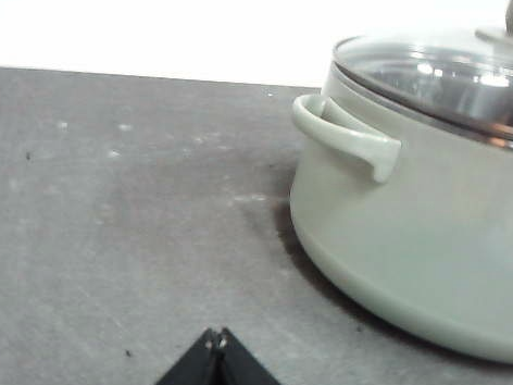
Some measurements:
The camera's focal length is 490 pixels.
Q1. Distance between end-effector fingertips and the pot at [426, 212] in millimeters? A rough figure will do.
A1. 168 mm

